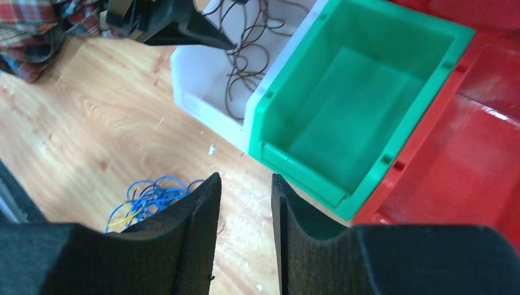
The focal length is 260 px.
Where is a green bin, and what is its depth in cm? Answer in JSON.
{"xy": [349, 95], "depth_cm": 29.7}
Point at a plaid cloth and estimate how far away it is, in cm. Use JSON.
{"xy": [38, 21], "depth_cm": 39.8}
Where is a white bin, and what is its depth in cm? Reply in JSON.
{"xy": [201, 67], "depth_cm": 31.5}
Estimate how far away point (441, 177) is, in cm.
25.1
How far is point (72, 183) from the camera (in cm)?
39.1
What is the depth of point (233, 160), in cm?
32.2
